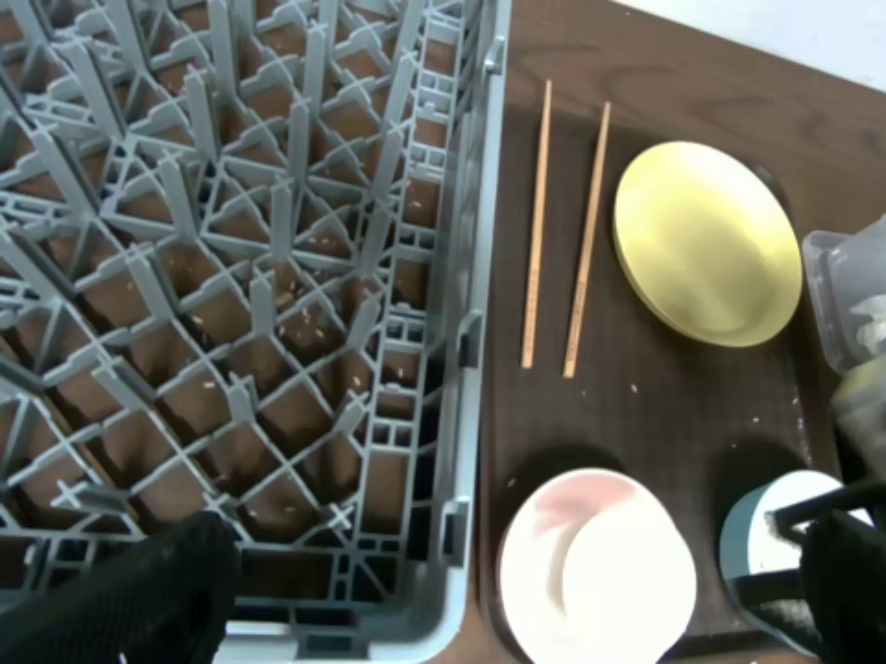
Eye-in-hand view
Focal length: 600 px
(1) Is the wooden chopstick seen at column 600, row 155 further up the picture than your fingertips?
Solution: Yes.
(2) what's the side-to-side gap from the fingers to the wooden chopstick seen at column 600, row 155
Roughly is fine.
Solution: 7cm to the right to line up with the wooden chopstick seen at column 600, row 155.
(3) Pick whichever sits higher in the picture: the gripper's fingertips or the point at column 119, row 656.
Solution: In the picture, the gripper's fingertips appear higher than the point at column 119, row 656.
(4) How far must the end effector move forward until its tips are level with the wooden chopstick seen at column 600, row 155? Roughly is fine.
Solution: Roughly 44cm.
